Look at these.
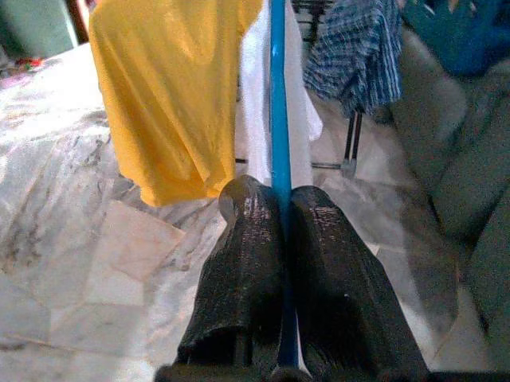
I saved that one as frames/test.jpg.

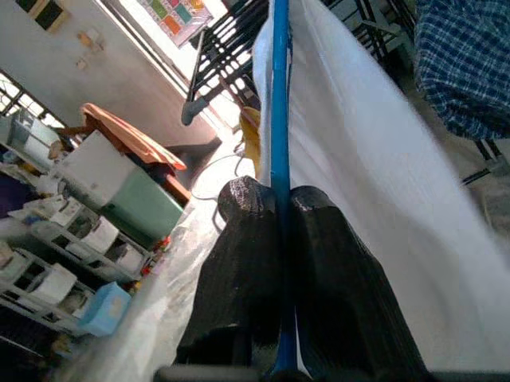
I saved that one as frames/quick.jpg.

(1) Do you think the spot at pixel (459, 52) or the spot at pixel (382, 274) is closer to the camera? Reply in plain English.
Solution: The nearer one is the spot at pixel (382, 274).
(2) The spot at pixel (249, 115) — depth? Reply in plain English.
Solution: Roughly 24.1 inches.
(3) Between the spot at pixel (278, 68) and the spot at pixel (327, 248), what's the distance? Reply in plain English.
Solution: I get 2.9 inches.
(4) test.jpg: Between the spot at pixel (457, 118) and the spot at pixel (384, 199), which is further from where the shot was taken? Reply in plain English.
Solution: That's the spot at pixel (384, 199).
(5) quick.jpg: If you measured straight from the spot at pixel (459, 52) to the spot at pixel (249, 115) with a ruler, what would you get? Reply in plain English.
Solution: I get 13.4 inches.
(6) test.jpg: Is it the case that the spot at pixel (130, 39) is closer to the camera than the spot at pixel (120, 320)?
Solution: yes
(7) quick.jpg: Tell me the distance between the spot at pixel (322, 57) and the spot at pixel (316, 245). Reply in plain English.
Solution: They're about 4.9 inches apart.
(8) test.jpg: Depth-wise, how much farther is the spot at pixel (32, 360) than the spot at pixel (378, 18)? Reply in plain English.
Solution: 9.4 inches, approximately.
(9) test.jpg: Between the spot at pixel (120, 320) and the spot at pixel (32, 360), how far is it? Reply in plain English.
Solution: 7.8 inches
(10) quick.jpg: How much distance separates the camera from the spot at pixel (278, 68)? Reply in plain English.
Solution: The spot at pixel (278, 68) sits about 4.6 inches away.
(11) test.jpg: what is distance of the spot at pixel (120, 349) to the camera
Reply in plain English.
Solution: Its depth is about 30.5 inches.
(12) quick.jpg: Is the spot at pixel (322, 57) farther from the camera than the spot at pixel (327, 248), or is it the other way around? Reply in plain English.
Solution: The spot at pixel (322, 57).
